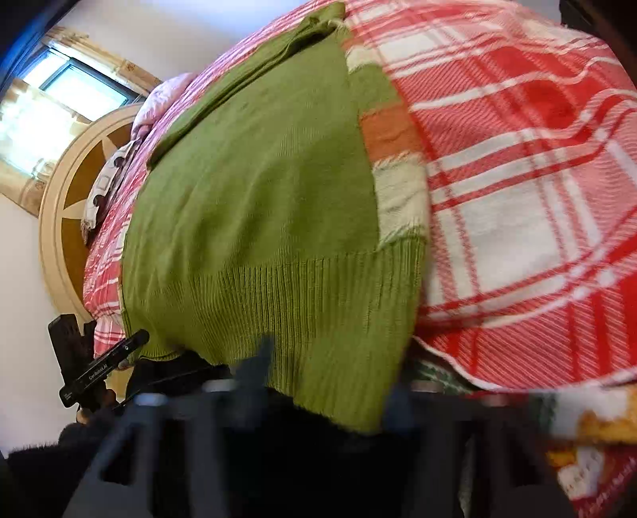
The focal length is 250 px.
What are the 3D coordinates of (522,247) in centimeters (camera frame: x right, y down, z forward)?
(7.3, -1.0, 6.6)

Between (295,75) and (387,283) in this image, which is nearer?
(387,283)

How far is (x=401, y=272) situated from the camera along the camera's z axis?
0.302ft

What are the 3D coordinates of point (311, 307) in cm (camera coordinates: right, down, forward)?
(-0.4, 1.5, 11.4)

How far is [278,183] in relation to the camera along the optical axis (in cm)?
13.7

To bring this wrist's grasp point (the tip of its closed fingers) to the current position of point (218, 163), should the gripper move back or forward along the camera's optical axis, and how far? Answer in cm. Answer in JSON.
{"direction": "forward", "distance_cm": 5.4}

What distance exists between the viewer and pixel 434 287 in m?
0.089

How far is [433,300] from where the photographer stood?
3.48 inches

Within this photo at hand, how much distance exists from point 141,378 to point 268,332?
0.903 feet

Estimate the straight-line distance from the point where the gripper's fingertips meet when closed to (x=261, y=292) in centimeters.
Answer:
4.3

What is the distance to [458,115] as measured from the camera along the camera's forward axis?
0.280 ft

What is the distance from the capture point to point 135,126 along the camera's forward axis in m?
1.007

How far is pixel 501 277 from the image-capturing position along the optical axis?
0.234ft

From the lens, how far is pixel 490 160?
7.5cm

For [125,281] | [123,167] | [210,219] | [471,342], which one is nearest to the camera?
[471,342]

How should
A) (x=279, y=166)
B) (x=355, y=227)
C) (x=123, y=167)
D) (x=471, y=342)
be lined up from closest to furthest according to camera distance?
(x=471, y=342), (x=355, y=227), (x=279, y=166), (x=123, y=167)

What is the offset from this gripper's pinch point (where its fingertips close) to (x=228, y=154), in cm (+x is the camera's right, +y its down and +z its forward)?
(-7.8, -13.8, 5.0)

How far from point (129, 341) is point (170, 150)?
0.311 metres

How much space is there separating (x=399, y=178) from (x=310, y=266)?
0.193 feet

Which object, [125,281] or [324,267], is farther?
[125,281]

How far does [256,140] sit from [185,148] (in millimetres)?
185

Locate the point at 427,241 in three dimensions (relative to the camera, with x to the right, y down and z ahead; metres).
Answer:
(0.042, -0.013, 0.090)

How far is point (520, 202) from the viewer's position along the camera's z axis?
0.067 meters

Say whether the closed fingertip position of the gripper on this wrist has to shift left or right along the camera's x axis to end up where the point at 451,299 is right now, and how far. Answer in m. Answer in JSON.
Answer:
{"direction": "right", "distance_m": 0.049}

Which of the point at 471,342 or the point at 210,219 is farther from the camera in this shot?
the point at 210,219

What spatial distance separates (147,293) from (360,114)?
25.8cm
